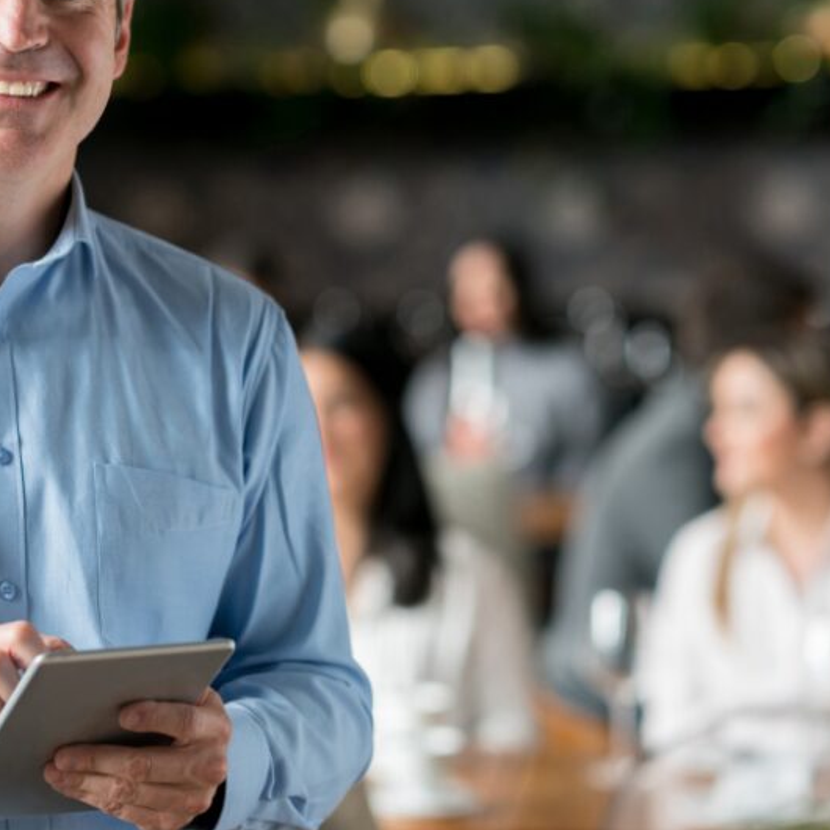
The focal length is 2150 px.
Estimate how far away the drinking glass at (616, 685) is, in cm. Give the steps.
Endpoints: (617, 589), (615, 757)
True size: about 25.1 cm
Size in pixels = sqrt((617 - 615)^2 + (757 - 589)^2) = 168 px
Distance from the camera = focal length * true size / size in pixels = 2150 * 25.1 / 168 = 321.2 cm
